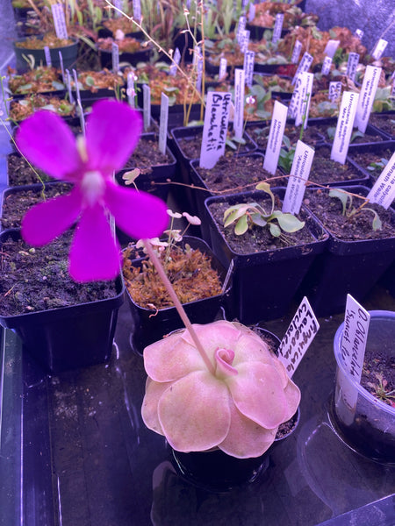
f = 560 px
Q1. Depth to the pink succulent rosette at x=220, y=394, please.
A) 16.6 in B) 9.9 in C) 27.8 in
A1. B) 9.9 in

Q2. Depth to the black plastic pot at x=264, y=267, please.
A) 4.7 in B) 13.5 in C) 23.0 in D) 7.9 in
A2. B) 13.5 in

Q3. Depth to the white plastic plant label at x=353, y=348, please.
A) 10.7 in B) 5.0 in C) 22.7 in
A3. A) 10.7 in

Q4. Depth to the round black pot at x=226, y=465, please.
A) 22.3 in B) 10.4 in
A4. B) 10.4 in

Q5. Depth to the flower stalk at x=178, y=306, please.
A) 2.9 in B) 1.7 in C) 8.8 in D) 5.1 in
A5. C) 8.8 in

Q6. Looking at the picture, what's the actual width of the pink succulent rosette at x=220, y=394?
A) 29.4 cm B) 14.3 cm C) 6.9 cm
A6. C) 6.9 cm

